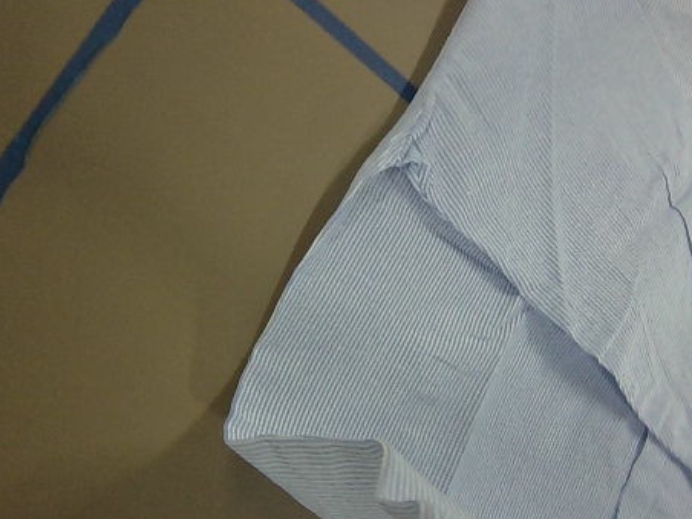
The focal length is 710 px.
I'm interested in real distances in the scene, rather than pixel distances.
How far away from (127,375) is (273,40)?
17.3 cm

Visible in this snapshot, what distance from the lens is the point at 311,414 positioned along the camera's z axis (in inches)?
13.74

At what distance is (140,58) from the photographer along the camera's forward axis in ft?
1.05

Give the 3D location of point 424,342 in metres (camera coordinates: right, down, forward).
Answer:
(0.042, 0.044, 0.381)

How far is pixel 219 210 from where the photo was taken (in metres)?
0.33

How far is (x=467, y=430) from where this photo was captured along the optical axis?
0.39m

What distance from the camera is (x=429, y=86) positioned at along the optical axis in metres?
0.38

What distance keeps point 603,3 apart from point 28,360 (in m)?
0.39

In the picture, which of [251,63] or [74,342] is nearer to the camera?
[74,342]

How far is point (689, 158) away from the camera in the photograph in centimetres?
48.0

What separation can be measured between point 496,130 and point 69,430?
0.889 ft

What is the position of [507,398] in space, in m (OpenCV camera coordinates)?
(0.092, 0.079, 0.404)

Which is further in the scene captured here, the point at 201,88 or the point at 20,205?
the point at 201,88

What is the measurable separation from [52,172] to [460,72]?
219mm

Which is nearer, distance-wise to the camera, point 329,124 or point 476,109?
point 329,124

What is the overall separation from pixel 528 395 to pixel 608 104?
0.19m

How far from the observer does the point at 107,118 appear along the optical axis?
1.023ft

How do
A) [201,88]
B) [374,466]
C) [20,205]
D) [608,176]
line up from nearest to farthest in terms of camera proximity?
[374,466], [20,205], [201,88], [608,176]

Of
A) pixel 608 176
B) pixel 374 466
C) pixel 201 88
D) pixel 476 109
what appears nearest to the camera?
pixel 374 466

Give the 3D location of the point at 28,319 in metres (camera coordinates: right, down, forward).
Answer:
(-0.132, 0.025, 0.294)

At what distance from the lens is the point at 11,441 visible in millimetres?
289

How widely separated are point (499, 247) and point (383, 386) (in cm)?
10.4

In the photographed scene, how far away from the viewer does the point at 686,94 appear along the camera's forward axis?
0.48m
